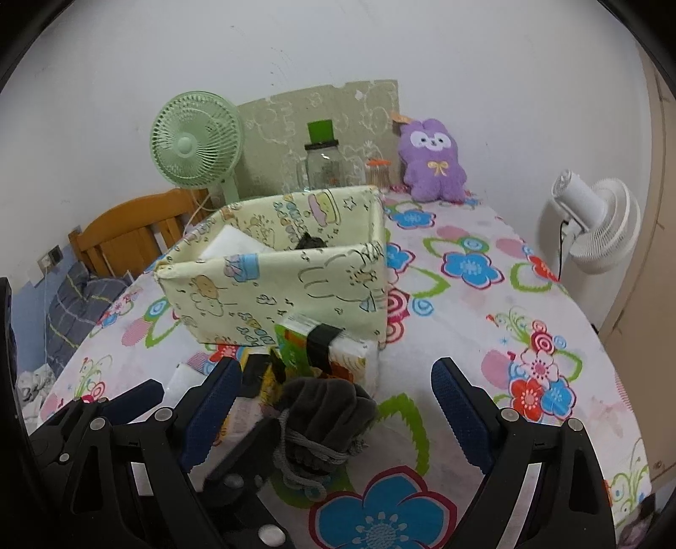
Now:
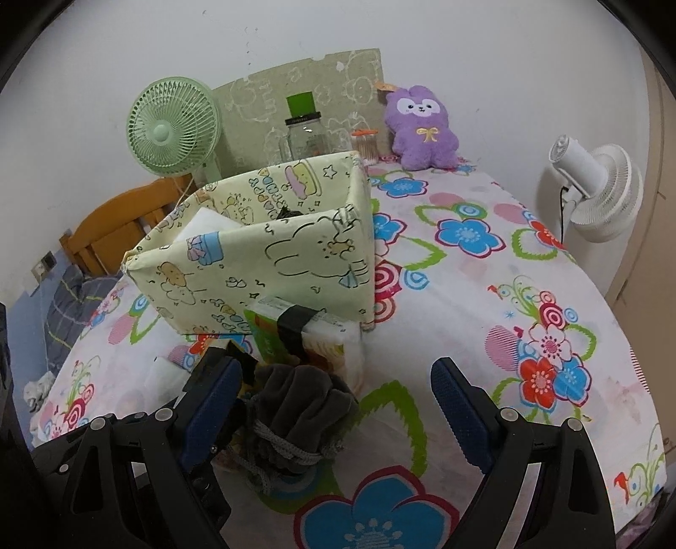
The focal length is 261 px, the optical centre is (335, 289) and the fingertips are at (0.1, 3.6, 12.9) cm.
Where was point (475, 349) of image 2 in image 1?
[472, 369]
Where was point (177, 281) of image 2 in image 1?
[208, 294]
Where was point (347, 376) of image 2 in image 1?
[365, 387]
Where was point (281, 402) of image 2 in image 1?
[316, 410]
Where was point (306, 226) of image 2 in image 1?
[338, 257]
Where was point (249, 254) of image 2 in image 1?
[283, 276]
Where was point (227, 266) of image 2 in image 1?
[261, 285]
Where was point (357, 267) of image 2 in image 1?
[377, 294]
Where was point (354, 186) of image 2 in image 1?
[377, 223]
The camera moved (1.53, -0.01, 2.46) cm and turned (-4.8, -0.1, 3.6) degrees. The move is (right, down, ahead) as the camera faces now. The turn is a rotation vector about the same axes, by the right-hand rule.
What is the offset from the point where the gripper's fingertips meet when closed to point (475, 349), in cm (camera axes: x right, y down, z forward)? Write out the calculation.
Match in image 1: (472, 369)
Lens distortion: too large to triangulate
Depth ≈ 15.8 cm
Right of the camera ≈ 9.6 cm
Down from the camera ≈ 4.2 cm
Offset = (right, down, depth) − fingertips = (9.6, 4.2, 15.8) − (0.1, 3.6, 12.9) = (9.5, 0.6, 2.9) cm
If I closed now, would that point be between the fingertips? no
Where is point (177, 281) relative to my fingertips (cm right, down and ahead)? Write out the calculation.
Match in image 1: (208, 294)
Lens distortion: too large to triangulate
Depth ≈ 16.6 cm
Right of the camera ≈ -11.7 cm
Down from the camera ≈ -0.5 cm
Offset = (right, down, depth) − fingertips = (-11.7, -0.5, 16.6) − (0.1, 3.6, 12.9) = (-11.8, -4.1, 3.7) cm
If I closed now, would that point be between the fingertips? no
